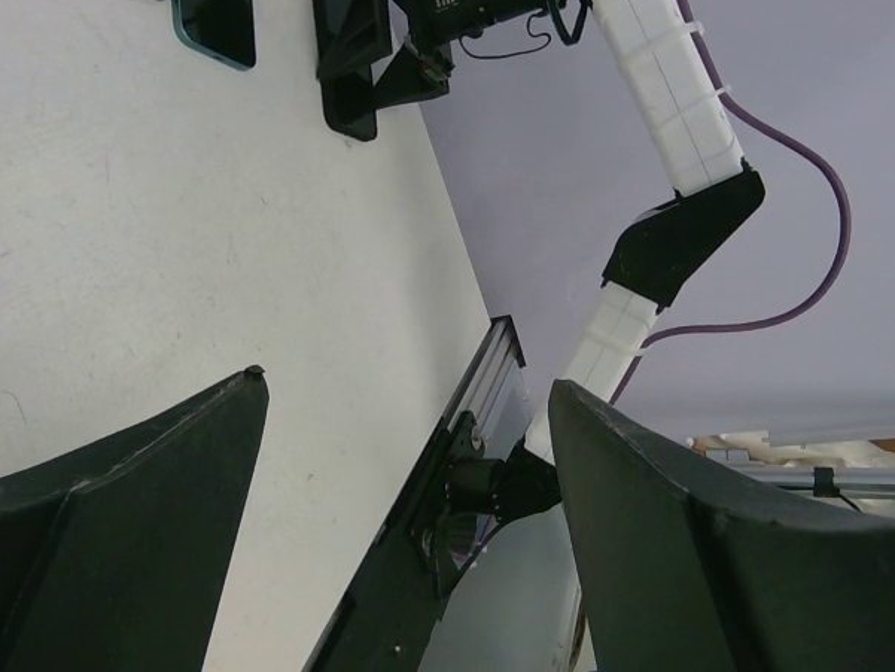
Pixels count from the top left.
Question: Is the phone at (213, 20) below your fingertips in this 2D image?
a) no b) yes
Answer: a

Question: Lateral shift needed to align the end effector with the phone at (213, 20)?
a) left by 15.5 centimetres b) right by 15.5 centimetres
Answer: a

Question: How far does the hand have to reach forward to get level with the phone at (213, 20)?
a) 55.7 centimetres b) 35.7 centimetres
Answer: b

